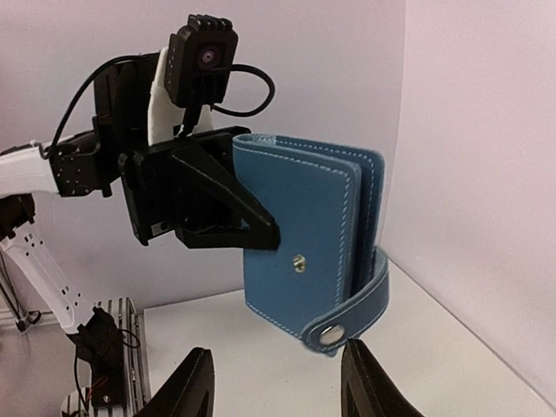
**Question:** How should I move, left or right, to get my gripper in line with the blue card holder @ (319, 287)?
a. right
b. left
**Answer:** a

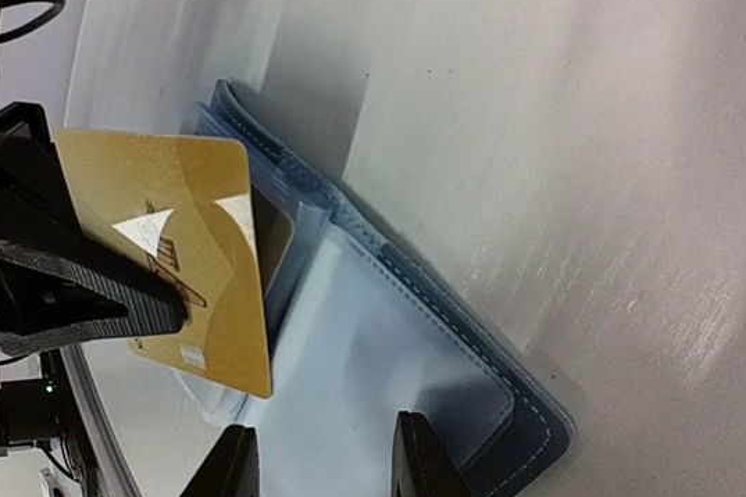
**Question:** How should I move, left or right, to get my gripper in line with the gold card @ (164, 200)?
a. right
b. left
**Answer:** b

